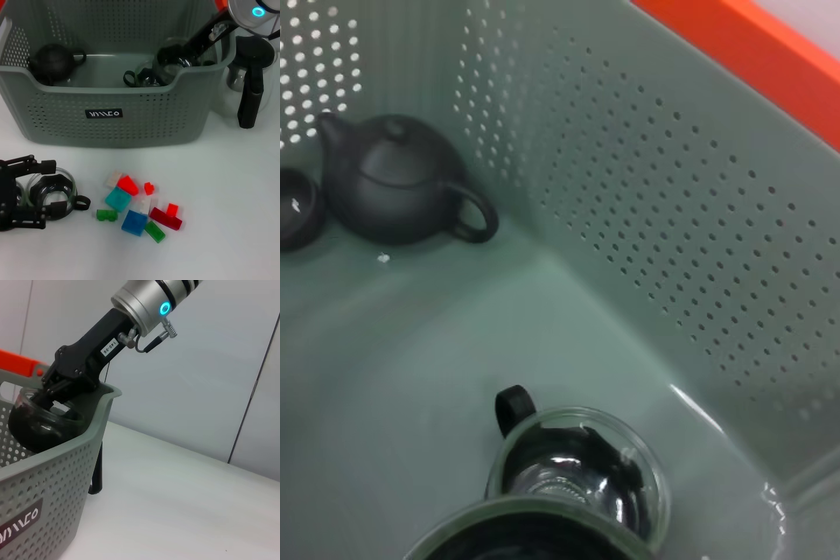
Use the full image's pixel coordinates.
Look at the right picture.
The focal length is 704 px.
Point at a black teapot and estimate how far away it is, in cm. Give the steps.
Location: (396, 188)
Opposite edges: (407, 117), (407, 244)
Span in the image = 244 - 117 = 127 px
Real span ≈ 7.5 cm
Distance = focal length · real span / span in the image = 704 · 7.5 / 127 = 41.6 cm
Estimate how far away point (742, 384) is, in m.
0.360
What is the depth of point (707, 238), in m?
0.329
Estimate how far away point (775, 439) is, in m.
0.359
